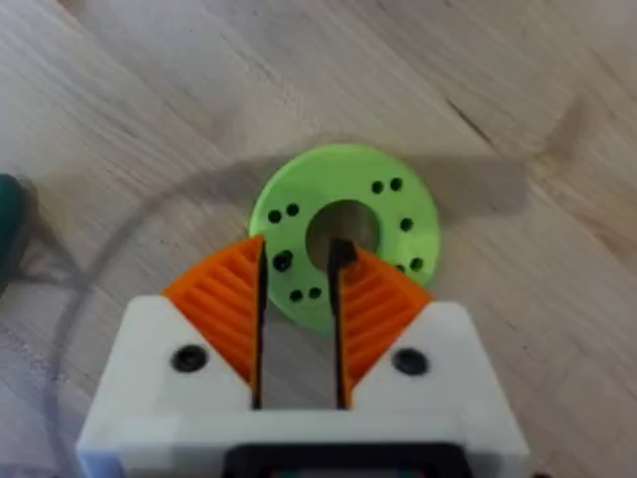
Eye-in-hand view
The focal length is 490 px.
More than 30 cm between the camera and the screw at column 283, row 262? Format: JSON
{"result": false}
does the camera sit more than 14 cm from the green disc at column 410, row 218
Format: JSON
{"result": true}
What's the camera's distance to the surface at column 0, row 450 in cm? Format: JSON
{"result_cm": 23.6}
Is the surface at column 455, row 239 more remote from the camera than the surface at column 378, row 235? Format: JSON
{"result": true}
Given the surface at column 587, row 290 and the surface at column 285, row 209, return the one farther from the camera. Format: JSON
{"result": "surface at column 587, row 290"}
